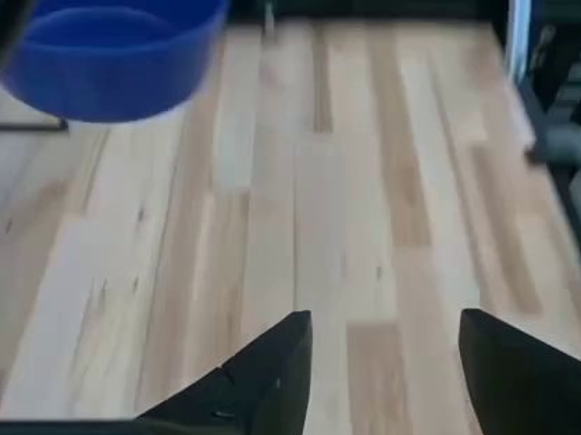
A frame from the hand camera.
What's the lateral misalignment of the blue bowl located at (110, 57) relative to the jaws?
10.1 centimetres left
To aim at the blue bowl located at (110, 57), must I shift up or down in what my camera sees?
up
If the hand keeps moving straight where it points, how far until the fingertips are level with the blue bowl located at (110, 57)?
8.8 centimetres
